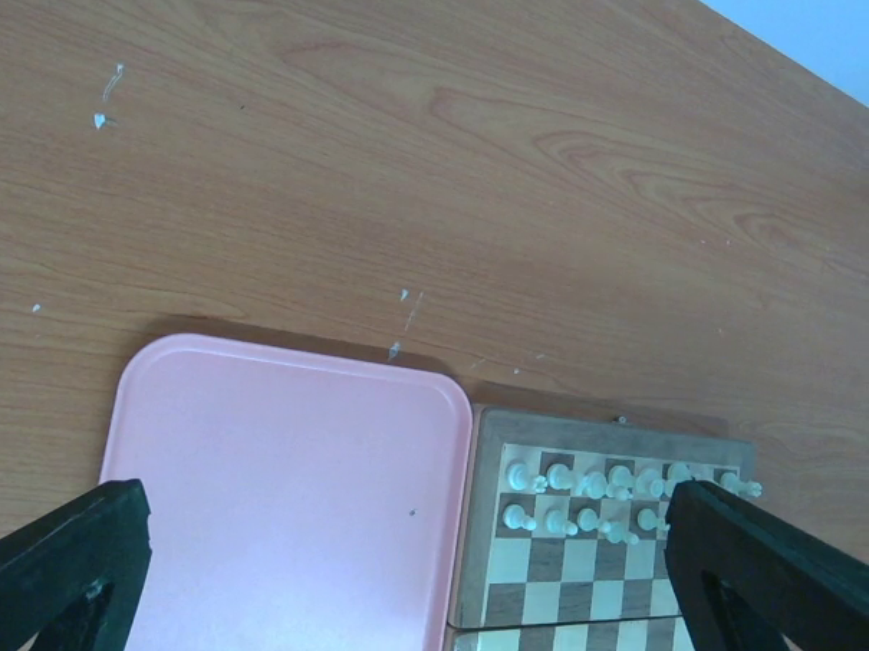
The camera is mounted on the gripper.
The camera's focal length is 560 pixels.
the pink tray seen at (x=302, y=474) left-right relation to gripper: Left.
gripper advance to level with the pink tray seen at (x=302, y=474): 19.7 cm.
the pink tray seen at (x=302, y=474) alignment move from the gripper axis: 6.4 cm to the left, 16.2 cm down.
